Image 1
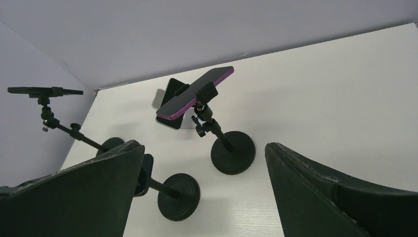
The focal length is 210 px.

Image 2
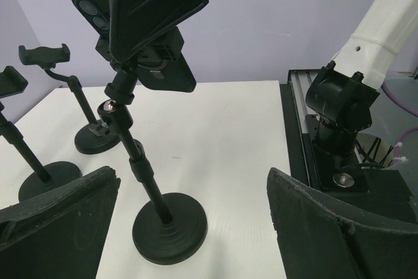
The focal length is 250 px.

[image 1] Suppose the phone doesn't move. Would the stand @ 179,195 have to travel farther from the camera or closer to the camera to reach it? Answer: closer
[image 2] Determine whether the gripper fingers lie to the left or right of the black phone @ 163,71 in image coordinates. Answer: right
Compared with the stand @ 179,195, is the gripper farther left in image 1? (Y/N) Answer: N
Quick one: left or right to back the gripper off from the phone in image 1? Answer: right
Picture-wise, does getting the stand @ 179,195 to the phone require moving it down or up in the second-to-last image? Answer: up
